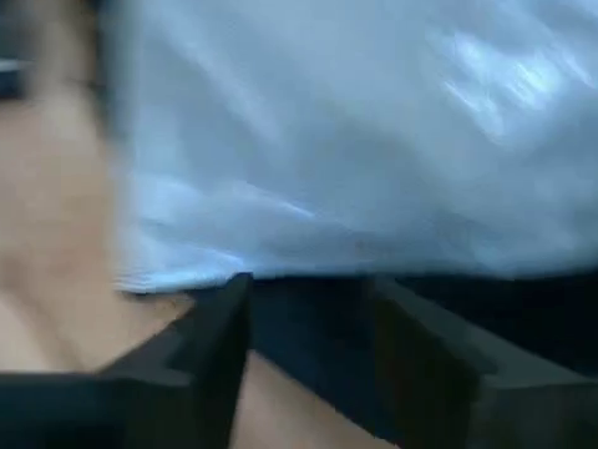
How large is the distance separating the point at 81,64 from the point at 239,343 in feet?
1.032

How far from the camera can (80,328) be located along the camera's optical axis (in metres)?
0.203

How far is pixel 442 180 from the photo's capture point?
148mm

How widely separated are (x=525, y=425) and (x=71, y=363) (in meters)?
0.204

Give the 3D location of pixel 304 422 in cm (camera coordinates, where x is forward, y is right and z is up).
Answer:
(19.3, 0.2, -9.4)

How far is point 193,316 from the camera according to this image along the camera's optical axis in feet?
0.254

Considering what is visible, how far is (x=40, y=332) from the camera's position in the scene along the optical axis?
199 mm

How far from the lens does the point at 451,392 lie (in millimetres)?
68

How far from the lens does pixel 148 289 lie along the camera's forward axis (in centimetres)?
21.6

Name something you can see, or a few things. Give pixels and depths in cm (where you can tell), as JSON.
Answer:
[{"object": "bag", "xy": [376, 137], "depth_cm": 14.8}, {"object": "backpack", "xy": [312, 326]}]

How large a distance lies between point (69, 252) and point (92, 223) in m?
0.022

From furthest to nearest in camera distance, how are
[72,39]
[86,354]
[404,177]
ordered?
[72,39] → [86,354] → [404,177]

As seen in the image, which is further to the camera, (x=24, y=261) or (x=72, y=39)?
(x=72, y=39)

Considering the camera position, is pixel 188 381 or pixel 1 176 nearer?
pixel 188 381

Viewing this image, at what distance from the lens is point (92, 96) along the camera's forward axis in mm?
293

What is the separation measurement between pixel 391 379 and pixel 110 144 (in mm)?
251

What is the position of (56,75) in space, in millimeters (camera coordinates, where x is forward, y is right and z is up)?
(300, -187, 115)

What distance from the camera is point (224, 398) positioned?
73mm
